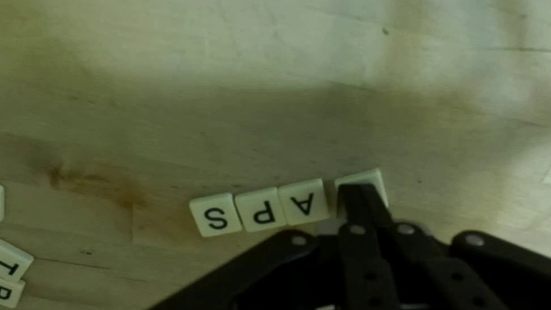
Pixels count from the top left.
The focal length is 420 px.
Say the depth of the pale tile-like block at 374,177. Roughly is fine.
17 cm
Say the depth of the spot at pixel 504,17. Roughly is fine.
14 cm
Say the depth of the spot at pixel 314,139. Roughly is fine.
16 cm
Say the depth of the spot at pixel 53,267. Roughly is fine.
20 cm
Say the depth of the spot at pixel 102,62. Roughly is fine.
15 cm
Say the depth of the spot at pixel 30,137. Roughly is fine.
17 cm
